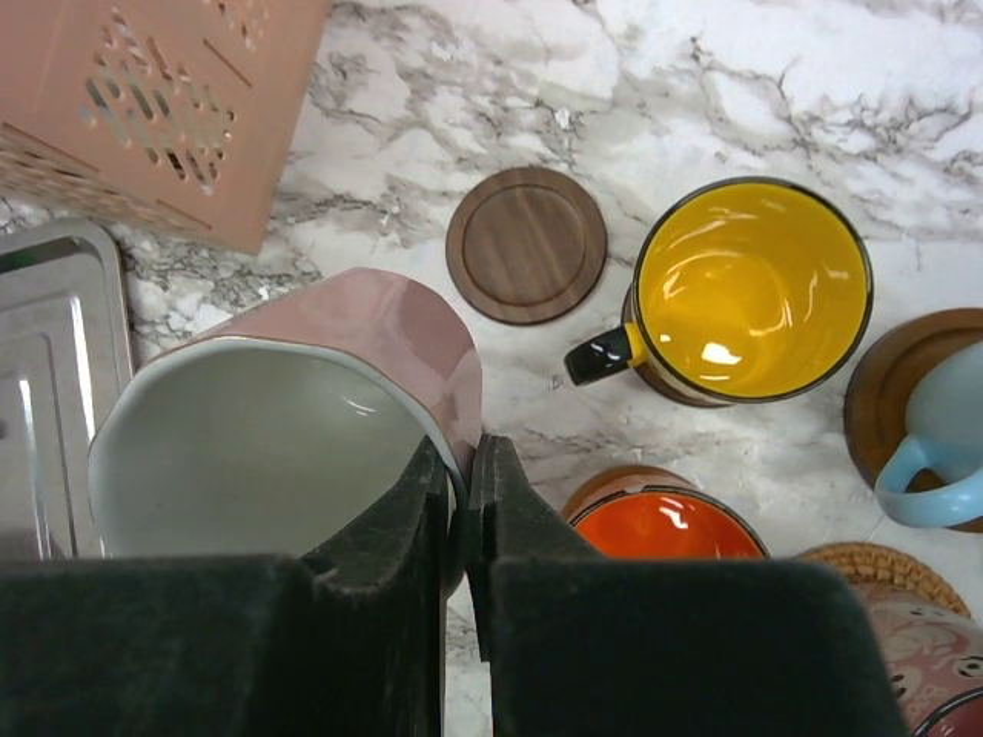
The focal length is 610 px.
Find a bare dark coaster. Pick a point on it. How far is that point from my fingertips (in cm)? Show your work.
Where the fingertips would meet: pixel (466, 445), depth ≈ 14.9 cm
Bare dark coaster: pixel (527, 243), depth ≈ 33.7 cm
Ahead = object depth − fingertip depth = 33.7 − 14.9 = 18.8 cm
Right of the fingertips ≈ 2.5 cm
Down from the fingertips ≈ -8.9 cm
Distance = √(ahead² + right² + down²) = √(18.8² + 2.5² + (-8.9)²) = 20.9 cm
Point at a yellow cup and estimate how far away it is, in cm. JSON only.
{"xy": [753, 294], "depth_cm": 30.6}
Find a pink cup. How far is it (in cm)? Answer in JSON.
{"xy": [307, 415], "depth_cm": 17.6}
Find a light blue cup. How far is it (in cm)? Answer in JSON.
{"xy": [945, 446], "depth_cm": 25.6}
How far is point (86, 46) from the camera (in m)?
0.23
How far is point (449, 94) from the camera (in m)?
0.36
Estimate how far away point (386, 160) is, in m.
0.36
